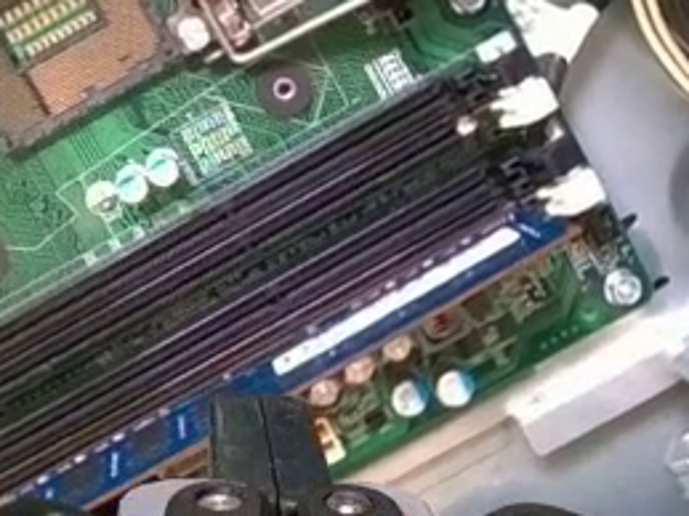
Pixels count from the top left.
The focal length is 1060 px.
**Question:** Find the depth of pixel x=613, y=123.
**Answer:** Roughly 24 cm.

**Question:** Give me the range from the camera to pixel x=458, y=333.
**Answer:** The depth is 23 cm.

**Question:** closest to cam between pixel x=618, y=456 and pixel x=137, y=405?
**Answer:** Pixel x=137, y=405 sits closer.

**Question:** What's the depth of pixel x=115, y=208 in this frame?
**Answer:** 22 cm, roughly.

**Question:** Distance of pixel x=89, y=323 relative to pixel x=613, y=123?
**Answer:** The distance is about 12 cm.

